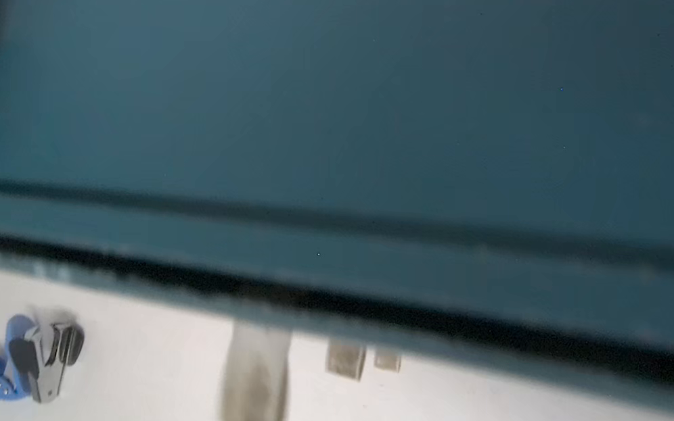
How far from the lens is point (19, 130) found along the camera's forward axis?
9.0cm

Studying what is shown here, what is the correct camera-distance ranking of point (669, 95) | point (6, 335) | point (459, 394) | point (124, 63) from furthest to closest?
point (6, 335) → point (459, 394) → point (124, 63) → point (669, 95)

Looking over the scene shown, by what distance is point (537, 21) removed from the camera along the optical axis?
0.211 ft

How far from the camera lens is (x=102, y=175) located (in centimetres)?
7.8

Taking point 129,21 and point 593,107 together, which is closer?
point 593,107

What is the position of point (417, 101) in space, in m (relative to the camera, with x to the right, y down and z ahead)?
(0.011, -0.014, 0.066)

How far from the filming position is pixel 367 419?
0.259 m

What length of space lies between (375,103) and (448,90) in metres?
0.010

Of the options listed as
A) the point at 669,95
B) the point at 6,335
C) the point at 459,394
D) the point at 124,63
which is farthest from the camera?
the point at 6,335

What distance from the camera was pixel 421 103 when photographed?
0.066 meters

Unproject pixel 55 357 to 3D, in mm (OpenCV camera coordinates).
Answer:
(-212, 103, 321)

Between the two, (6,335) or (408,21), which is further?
(6,335)

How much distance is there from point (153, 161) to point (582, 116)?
0.207ft

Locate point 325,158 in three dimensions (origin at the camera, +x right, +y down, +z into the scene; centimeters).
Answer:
(-0.2, -0.7, 6.7)

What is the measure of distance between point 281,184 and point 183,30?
36 mm

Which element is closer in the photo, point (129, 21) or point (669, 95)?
point (669, 95)

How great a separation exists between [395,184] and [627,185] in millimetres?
26

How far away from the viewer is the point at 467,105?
6.4cm

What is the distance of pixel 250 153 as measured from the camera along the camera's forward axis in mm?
68

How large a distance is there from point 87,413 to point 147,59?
0.319m

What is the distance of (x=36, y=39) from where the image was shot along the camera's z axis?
0.309ft

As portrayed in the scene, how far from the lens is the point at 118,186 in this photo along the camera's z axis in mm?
77
